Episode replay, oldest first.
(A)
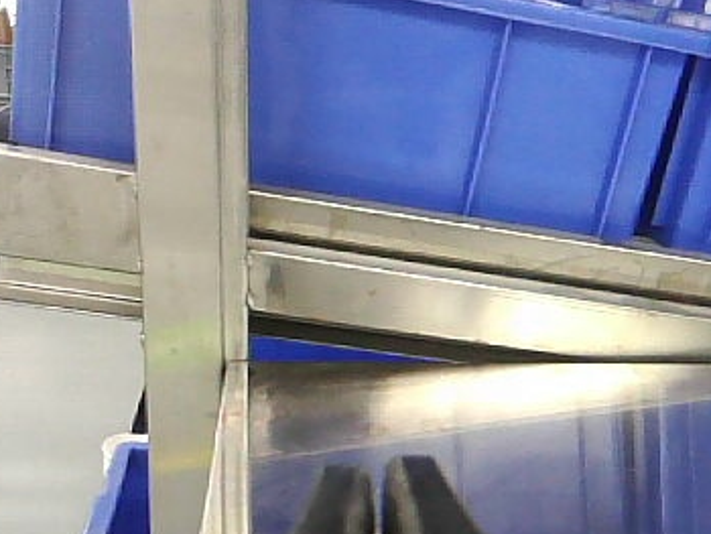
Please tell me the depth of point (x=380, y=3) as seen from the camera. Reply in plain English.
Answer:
Point (x=380, y=3) sits 65.7 centimetres from the camera.
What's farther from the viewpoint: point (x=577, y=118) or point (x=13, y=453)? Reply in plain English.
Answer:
Between point (x=13, y=453) and point (x=577, y=118), the one that lies farther from the camera is point (x=13, y=453).
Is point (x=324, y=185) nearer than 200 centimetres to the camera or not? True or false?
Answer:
True
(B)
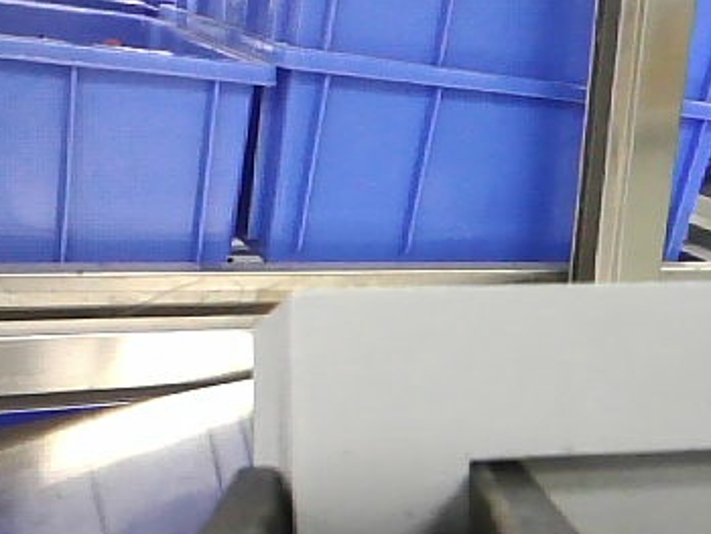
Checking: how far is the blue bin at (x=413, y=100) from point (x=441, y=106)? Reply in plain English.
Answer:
From the blue bin at (x=413, y=100) to point (x=441, y=106) it is 2.8 centimetres.
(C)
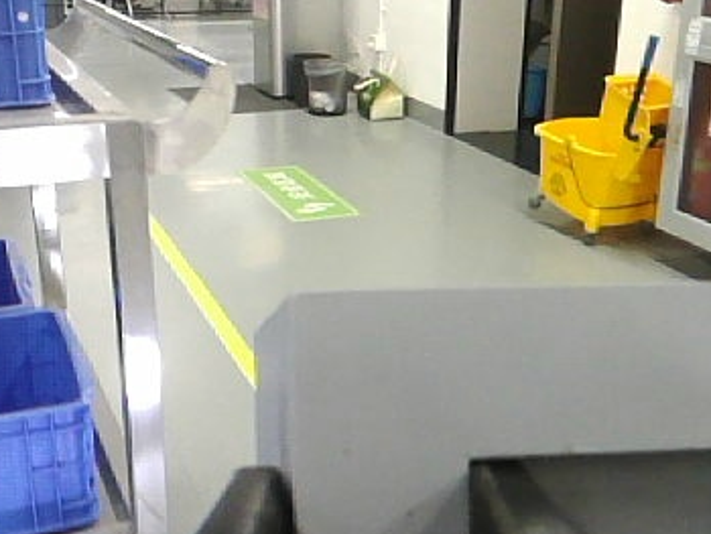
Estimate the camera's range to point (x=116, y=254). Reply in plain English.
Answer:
The photo places point (x=116, y=254) at a depth of 105.3 centimetres.
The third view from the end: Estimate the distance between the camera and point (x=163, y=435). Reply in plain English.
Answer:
From where the picture was taken, point (x=163, y=435) is about 64.0 centimetres away.
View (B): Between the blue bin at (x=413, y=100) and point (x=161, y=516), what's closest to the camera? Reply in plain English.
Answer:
Of the two, the blue bin at (x=413, y=100) and point (x=161, y=516), the one nearest the camera is point (x=161, y=516).
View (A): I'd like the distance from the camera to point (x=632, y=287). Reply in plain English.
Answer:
Relative to the camera, point (x=632, y=287) sits at a depth of 69.5 centimetres.
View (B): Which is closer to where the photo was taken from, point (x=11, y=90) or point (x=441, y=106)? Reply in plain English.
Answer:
Between point (x=11, y=90) and point (x=441, y=106), the one that comes first in depth is point (x=11, y=90).
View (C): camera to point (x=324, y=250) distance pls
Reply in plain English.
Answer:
Point (x=324, y=250) has a depth from the camera of 337.5 centimetres.
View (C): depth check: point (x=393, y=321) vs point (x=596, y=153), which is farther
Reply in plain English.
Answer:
From the camera's viewpoint, the farther of point (x=393, y=321) and point (x=596, y=153) is point (x=596, y=153).
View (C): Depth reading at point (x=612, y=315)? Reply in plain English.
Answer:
Seen from the camera, point (x=612, y=315) lies at a depth of 12.0 centimetres.
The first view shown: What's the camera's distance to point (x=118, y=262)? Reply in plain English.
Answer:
Point (x=118, y=262) has a depth from the camera of 65.5 centimetres.
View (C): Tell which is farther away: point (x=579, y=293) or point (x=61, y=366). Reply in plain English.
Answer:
Comparing how far point (x=579, y=293) and point (x=61, y=366) are from the camera, the farther is point (x=61, y=366).
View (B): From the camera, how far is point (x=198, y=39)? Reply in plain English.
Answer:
The depth of point (x=198, y=39) is 88.9 centimetres.
